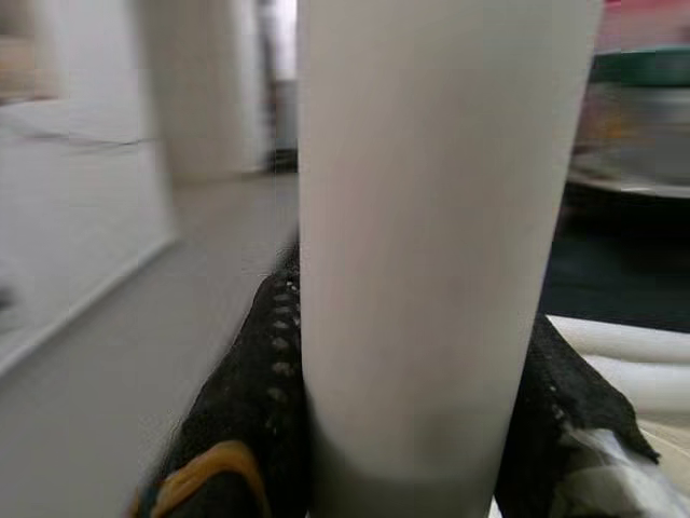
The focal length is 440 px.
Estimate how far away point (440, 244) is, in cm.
5.0
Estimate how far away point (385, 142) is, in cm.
5.0
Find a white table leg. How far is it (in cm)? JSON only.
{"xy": [442, 216], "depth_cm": 5.0}
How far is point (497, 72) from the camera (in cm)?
4.8
